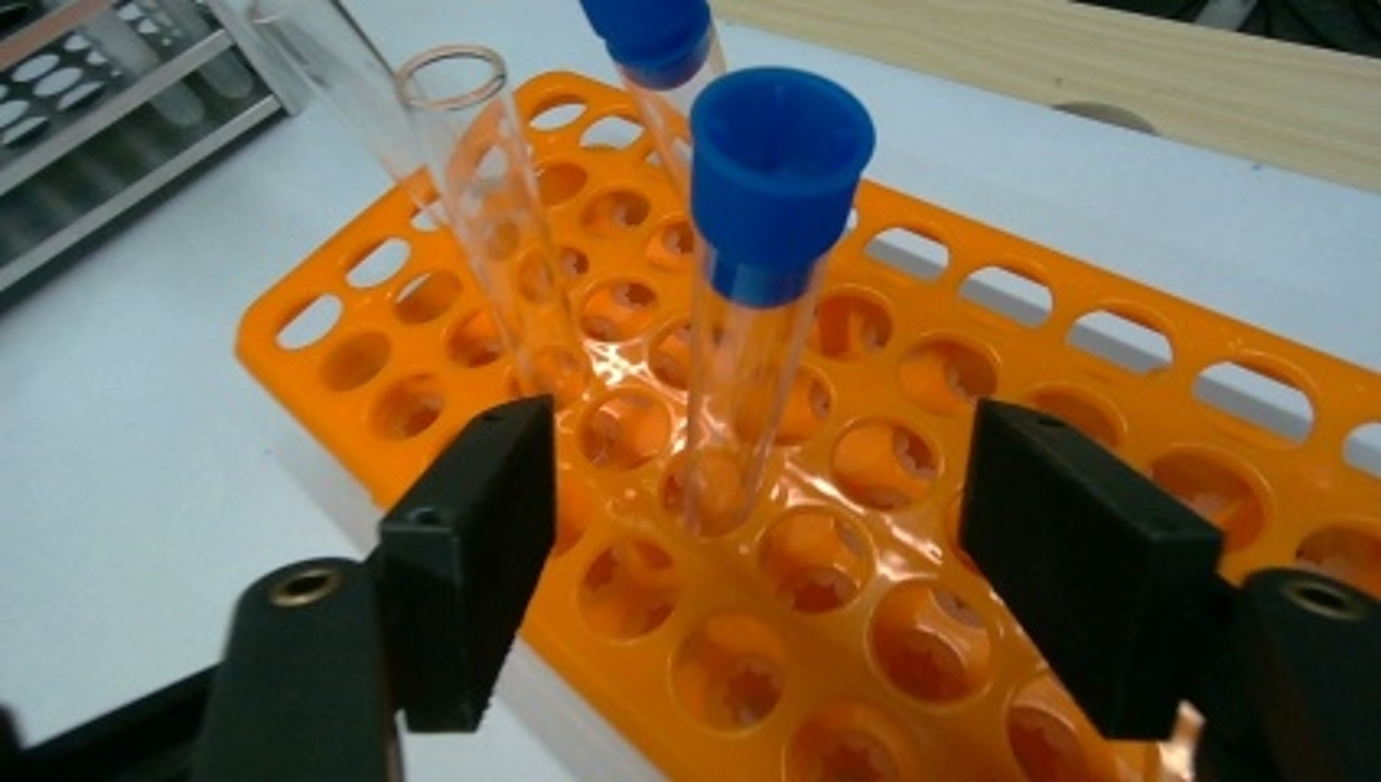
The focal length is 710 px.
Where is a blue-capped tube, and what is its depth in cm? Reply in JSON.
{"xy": [659, 34], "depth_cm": 8.6}
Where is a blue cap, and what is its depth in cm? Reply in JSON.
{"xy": [780, 122], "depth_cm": 5.6}
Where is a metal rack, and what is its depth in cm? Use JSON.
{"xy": [141, 83], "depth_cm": 27.4}
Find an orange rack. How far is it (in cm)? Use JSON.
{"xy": [799, 646], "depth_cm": 11.2}
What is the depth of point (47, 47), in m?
0.258
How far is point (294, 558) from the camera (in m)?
0.195
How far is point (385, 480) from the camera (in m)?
0.144
